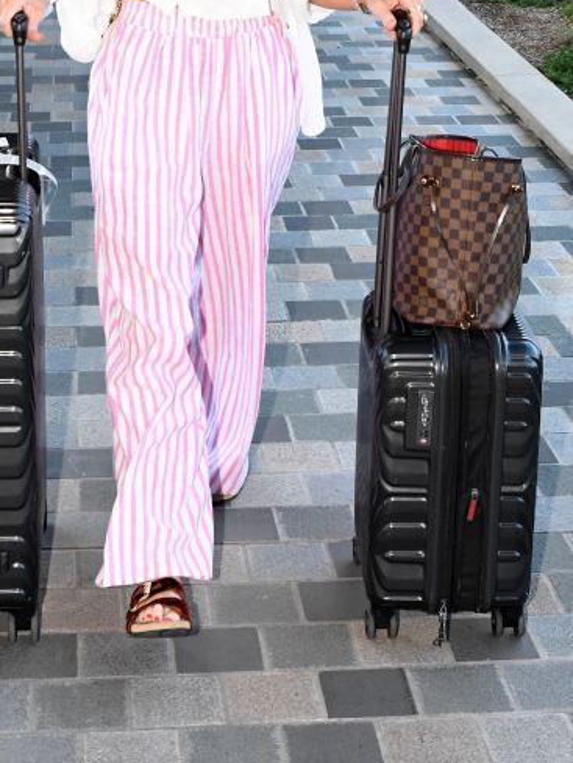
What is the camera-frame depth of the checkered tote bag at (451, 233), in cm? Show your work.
Edges: (459, 136), (459, 328)
Actual size parallel to the image plane ≈ 36.8 cm
Size in the image = 328 − 136 = 192 px
Focal length ≈ 1810 px
Depth = focal length × actual size ÷ size in the image = 1810 × 36.8 ÷ 192 = 346.9 cm
